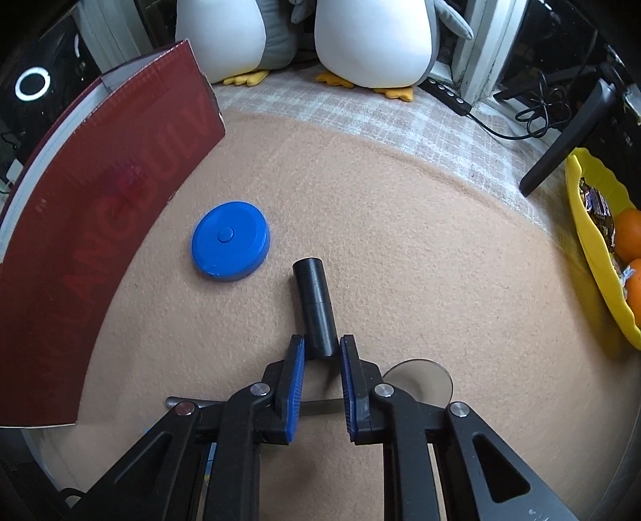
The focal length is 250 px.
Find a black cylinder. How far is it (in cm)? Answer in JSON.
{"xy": [321, 340], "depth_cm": 11.9}
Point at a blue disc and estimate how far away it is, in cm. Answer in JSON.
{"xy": [230, 243], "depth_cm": 13.5}
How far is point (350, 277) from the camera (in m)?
0.14
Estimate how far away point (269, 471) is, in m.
0.11
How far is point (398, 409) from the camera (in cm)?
6.6
